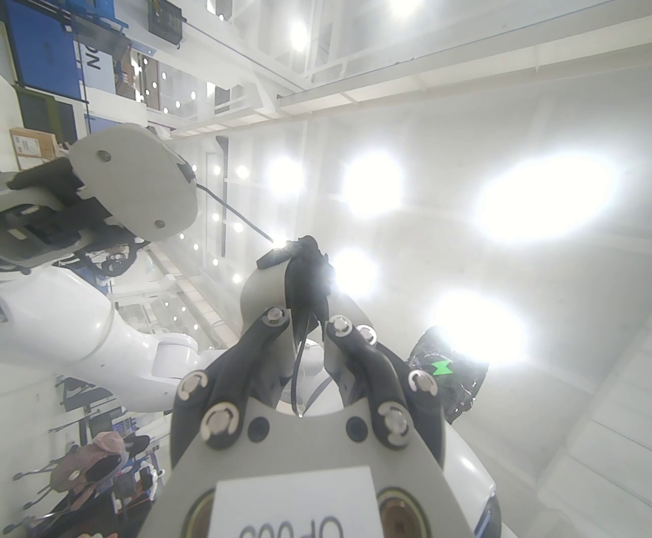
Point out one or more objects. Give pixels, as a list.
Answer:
- zip tie (240,216)

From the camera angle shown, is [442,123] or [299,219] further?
[299,219]

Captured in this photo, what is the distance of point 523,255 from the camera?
11.624ft

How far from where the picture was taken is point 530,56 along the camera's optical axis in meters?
3.077

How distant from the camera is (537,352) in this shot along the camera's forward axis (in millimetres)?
3606

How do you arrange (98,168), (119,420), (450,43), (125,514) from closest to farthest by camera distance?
1. (98,168)
2. (125,514)
3. (450,43)
4. (119,420)

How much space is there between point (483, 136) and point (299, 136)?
3466 mm

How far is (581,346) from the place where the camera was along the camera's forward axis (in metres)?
3.332

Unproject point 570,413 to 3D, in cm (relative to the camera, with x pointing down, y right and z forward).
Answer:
(225.1, 394.9, 348.3)

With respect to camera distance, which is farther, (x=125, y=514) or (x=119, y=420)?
(x=119, y=420)

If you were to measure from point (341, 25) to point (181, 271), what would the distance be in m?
7.235

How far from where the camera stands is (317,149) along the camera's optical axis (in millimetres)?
4966

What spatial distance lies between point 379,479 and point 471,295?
480.3 centimetres

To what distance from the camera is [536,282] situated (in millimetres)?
3503

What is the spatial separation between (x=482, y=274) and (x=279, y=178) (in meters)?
4.546

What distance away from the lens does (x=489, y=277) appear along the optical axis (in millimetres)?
3802

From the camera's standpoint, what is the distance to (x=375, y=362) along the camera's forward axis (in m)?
0.079

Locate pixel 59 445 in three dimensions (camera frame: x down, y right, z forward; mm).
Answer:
(2703, -3849, 3439)
